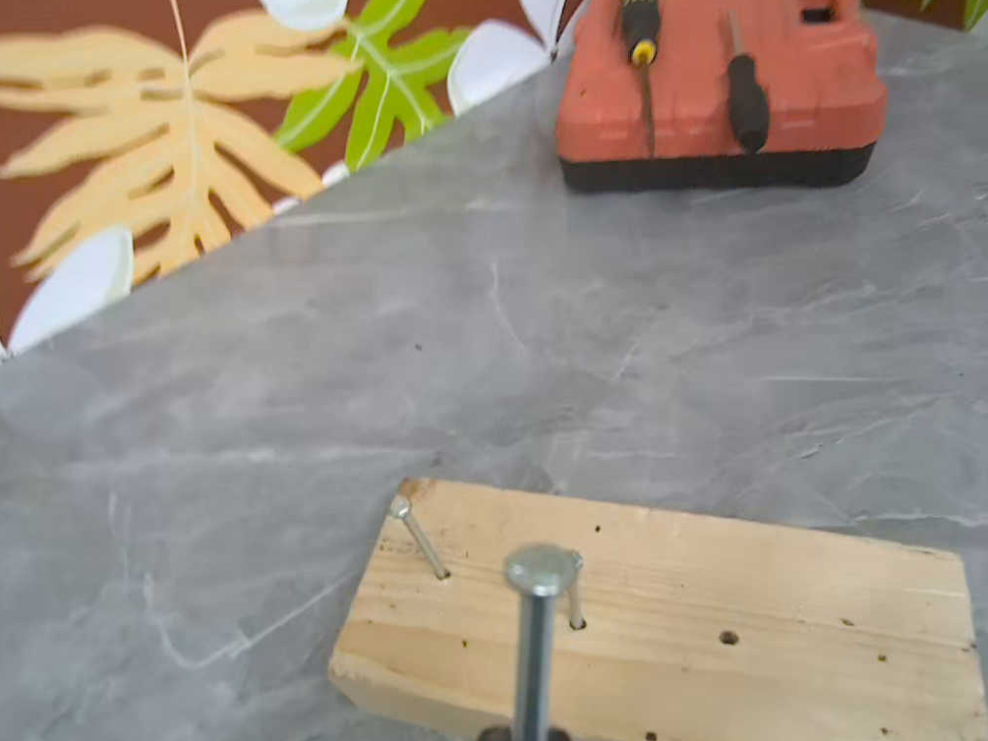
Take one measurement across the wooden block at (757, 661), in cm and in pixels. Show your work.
True span ≈ 20.0 cm
Edge pixels: (366, 571), (986, 714)
Span in pixels = √((986 − 366)² + (714 − 571)²) = 636 px
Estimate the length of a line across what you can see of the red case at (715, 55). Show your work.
True span ≈ 18.5 cm
Edge pixels: (573, 58), (876, 53)
Span in pixels = √((876 − 573)² + (58 − 53)²) = 303 px
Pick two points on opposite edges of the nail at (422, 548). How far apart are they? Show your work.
True span ≈ 3.7 cm
Edge pixels: (394, 499), (440, 579)
Span in pixels = √((440 − 394)² + (579 − 499)²) = 92 px
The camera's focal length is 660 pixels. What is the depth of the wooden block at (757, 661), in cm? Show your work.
Distance = focal length × true span ÷ span in pixels = 660 × 20.0 ÷ 636 = 20.8 cm
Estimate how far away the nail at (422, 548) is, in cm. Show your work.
Distance = focal length × true span ÷ span in pixels = 660 × 3.7 ÷ 92 = 26.5 cm
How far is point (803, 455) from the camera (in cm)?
29.5
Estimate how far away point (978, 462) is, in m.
0.278
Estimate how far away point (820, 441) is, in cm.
29.8
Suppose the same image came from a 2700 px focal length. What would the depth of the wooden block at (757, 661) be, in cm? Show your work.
Distance = focal length × true span ÷ span in pixels = 2700 × 20.0 ÷ 636 = 84.9 cm
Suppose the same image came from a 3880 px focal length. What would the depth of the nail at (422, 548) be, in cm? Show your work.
Distance = focal length × true span ÷ span in pixels = 3880 × 3.7 ÷ 92 = 156.0 cm
